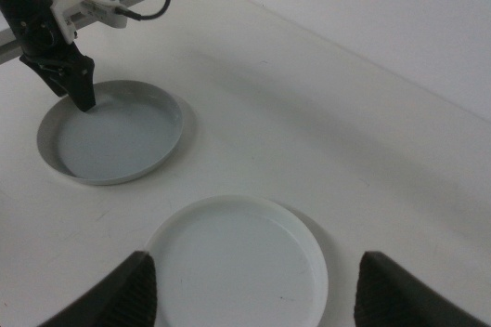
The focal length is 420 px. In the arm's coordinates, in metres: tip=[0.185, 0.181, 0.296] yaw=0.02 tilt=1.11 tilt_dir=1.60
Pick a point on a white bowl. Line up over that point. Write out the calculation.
White bowl: at (238, 265)
Spot straight below the gripper: below the picture
Gap right in the picture ~ -0.010 m
Gap up in the picture ~ 0.166 m
Picture right, in the arm's axes = (cos(yaw), sin(yaw)) = (cos(0.02), sin(0.02)) = (1.000, 0.020)
Picture up, in the arm's axes = (-sin(yaw), cos(yaw)) = (-0.020, 1.000)
Move = gap right * picture right + gap up * picture up = -0.010 * (1.000, 0.020) + 0.166 * (-0.020, 1.000) = (-0.013, 0.166) m
New position = tip + move = (0.185, 0.181) + (-0.013, 0.166) = (0.172, 0.347) m
Length of the move = sqrt((-0.013)**2 + 0.166**2) = 0.167 m
Lined up already (within 0.02 m)? 0.167 >= 0.02, so no
